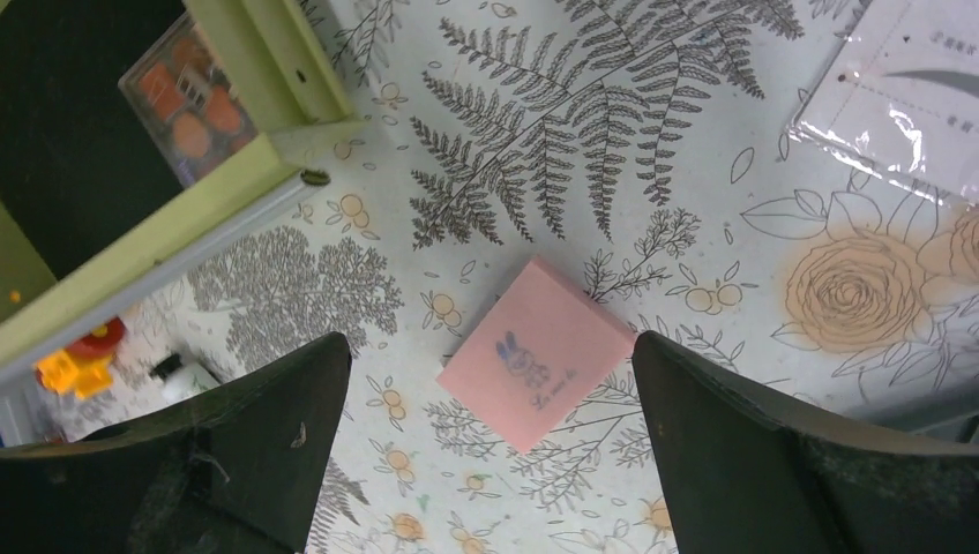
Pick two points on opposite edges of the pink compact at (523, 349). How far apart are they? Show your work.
Physical size ~ 5.0 cm
Edge pixels: (485, 318), (583, 397)
Size in the image = sqrt((583 - 485)**2 + (397 - 318)**2) = 126 px
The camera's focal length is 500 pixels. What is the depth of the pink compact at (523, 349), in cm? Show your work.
Depth = focal length * physical size / size in the image = 500 * 5.0 / 126 = 19.8 cm
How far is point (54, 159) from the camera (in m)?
0.248
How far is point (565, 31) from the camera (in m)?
0.172
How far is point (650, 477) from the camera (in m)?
0.213
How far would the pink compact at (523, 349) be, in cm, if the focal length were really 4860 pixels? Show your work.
Depth = focal length * physical size / size in the image = 4860 * 5.0 / 126 = 192.9 cm
